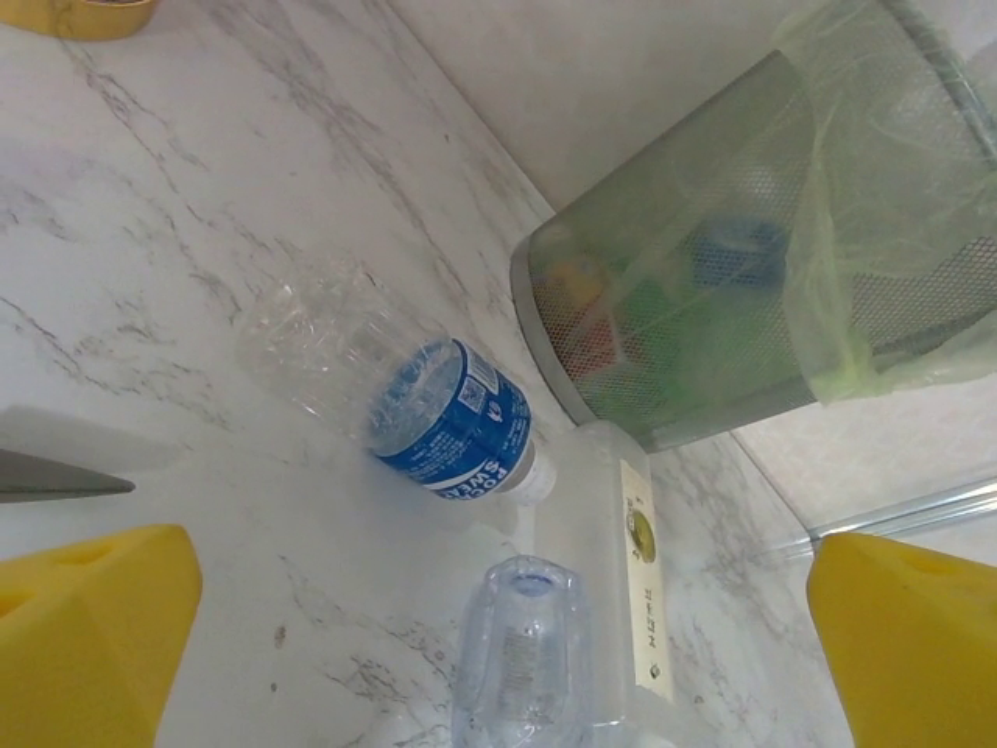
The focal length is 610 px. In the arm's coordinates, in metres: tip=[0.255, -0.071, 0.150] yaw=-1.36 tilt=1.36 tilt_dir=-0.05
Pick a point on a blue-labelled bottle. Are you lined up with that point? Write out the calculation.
Blue-labelled bottle: pixel (444, 418)
Going straight down, the gripper lands at: (98, 695)
Error right in the image ≈ 0.068 m
Error up in the image ≈ 0.108 m
Image right, in the arm's axes = (cos(yaw), sin(yaw)) = (cos(-1.36), sin(-1.36)) = (0.209, -0.978)
Image up, in the arm's axes = (-sin(yaw), cos(yaw)) = (0.978, 0.209)
Move = error right * image right + error up * image up = 0.068 * (0.209, -0.978) + 0.108 * (0.978, 0.209) = (0.120, -0.044) m
New position = tip + move = (0.255, -0.071) + (0.120, -0.044) = (0.375, -0.115) m
Length of the move = sqrt(0.120^2 + (-0.044)^2) = 0.128 m
Lined up (within 0.02 m)? 0.128 >= 0.02, so no
